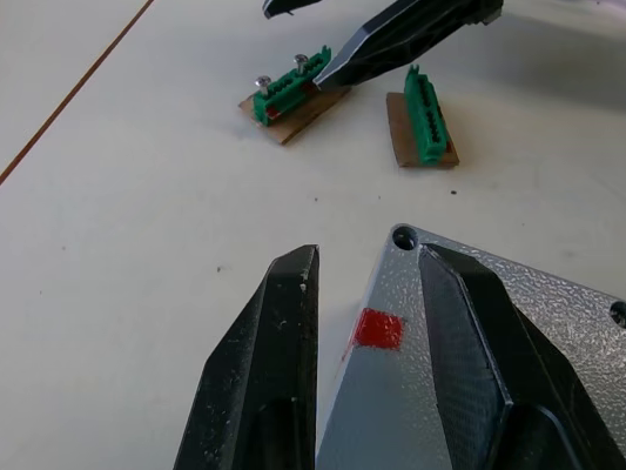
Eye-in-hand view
[request] Looking at this photo, is the lidded box seen at x=513, y=400 or pixel x=350, y=178 farther from where the picture was taken?
[reply] pixel x=350, y=178
[request] Please report the distance between the lens and pixel x=457, y=149. I need it in centimetres. No need to be exact. Don't use digits.
[reply] twenty-two centimetres
[request] Tell me the distance from the viewpoint to pixel x=332, y=469. I need it in centimetres. No need to be exact. Don't use digits.
[reply] ten centimetres
[request] Which is more close to camera, pixel x=156, y=20 or pixel x=129, y=300?
[reply] pixel x=129, y=300
